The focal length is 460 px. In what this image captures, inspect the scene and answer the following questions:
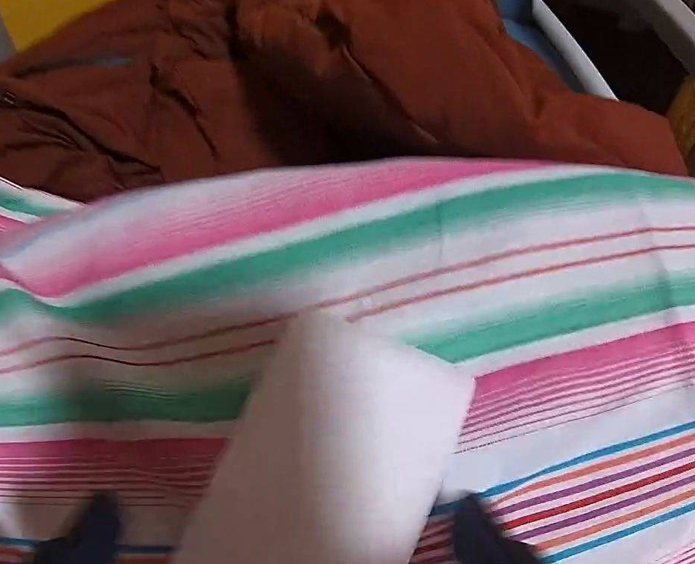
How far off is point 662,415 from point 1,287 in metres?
0.268

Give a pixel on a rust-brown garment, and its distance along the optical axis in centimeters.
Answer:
(287, 67), 23.5 centimeters

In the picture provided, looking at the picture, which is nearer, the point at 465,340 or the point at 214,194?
the point at 465,340

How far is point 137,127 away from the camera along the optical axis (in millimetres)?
389

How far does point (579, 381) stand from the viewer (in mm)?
145

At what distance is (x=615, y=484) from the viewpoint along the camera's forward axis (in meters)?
0.132

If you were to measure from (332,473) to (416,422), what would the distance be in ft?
0.088

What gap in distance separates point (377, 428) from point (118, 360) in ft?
0.312

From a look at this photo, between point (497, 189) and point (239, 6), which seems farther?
point (239, 6)

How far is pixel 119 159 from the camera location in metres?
0.371

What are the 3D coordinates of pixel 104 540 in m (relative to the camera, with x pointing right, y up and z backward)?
(-0.056, -0.059, -0.084)

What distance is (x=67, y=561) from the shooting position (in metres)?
0.068

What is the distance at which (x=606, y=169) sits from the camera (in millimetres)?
170

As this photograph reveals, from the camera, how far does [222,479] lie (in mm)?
110

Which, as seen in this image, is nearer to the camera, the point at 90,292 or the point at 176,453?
the point at 176,453

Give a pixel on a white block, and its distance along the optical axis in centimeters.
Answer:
(324, 494), 10.9 centimeters

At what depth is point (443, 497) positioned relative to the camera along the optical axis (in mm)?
130

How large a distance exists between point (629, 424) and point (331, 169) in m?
0.147

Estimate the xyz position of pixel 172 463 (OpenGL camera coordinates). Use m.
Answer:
(-0.055, -0.057, -0.130)
